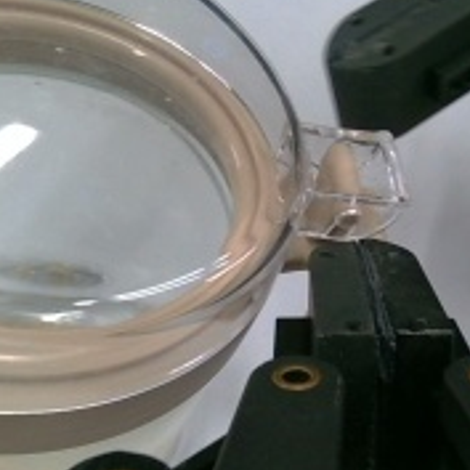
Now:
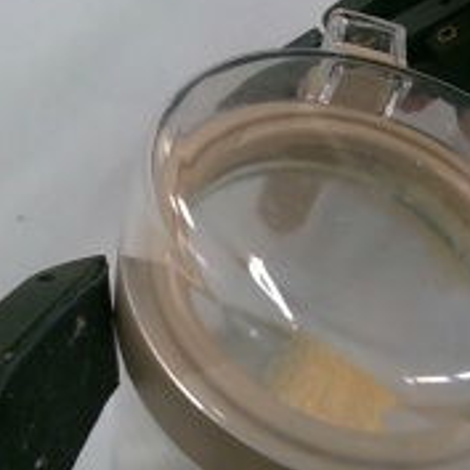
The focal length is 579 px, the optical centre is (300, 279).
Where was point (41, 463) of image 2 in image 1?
on the gripper
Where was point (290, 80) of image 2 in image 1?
out of view
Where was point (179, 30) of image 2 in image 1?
out of view
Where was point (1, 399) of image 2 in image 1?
on the gripper
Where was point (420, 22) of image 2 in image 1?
out of view
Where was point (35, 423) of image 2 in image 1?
on the gripper
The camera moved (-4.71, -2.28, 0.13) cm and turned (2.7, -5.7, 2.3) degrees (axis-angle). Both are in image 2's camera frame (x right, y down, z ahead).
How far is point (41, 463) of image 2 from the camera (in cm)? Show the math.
Match in image 1: it moves with the camera, so can't triangulate
Depth by eye ≈ 7.5 cm
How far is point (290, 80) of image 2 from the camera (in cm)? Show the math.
Match in image 1: out of view, so can't triangulate
Depth by eye ≈ 10.3 cm
